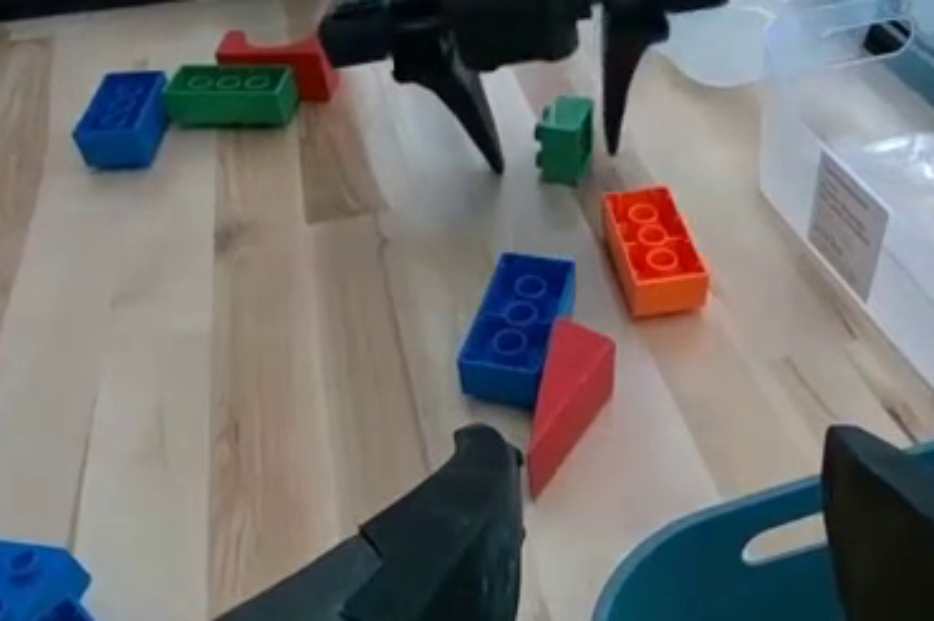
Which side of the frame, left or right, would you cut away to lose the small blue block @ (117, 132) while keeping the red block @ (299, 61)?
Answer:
left
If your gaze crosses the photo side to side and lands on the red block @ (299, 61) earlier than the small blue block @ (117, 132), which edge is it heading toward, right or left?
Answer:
left
